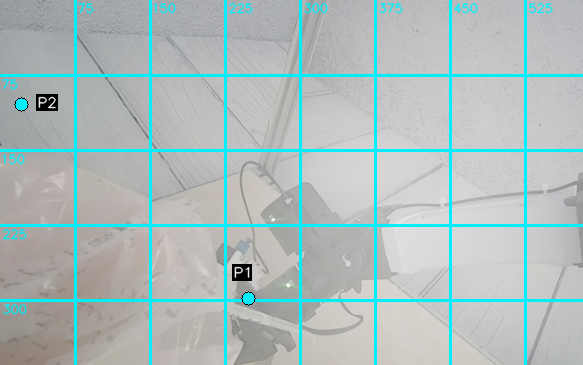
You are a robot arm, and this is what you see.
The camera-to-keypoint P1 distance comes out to 46.8 cm.
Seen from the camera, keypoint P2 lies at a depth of 51.4 cm.
